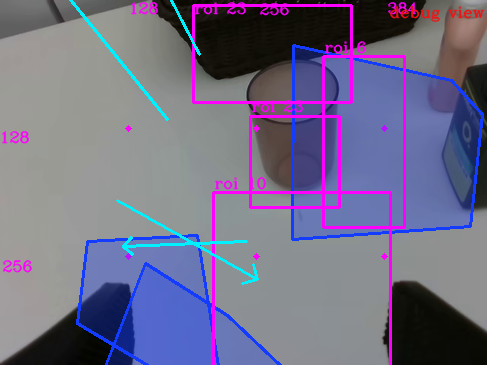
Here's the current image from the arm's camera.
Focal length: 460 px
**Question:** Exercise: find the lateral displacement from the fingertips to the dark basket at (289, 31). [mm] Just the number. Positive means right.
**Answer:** 40

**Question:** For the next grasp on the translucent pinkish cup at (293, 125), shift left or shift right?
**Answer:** right

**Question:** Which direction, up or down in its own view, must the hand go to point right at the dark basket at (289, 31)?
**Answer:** up

